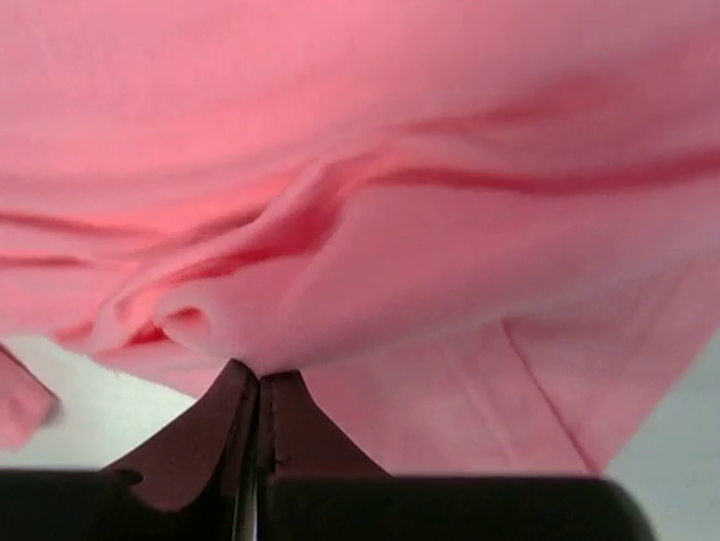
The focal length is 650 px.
Give me the depth of the spot at (x=191, y=436). I need it in inches. Digits only. -> 3.4
please estimate depth for the spot at (x=51, y=383)
I need it in inches. Digits only. -> 13.2
What's nearer the camera in this picture, the spot at (x=280, y=25) or the spot at (x=689, y=520)? -> spot at (x=280, y=25)
Give the depth of the spot at (x=168, y=32) relative to the camera. I need it in inches. Digits only. -> 7.6
Find the distance between the spot at (x=623, y=335) and the camera. I need it in inches. Digits only. -> 8.8
How far does the camera sit from the spot at (x=628, y=401)? I need it in inches. Digits only. -> 9.4
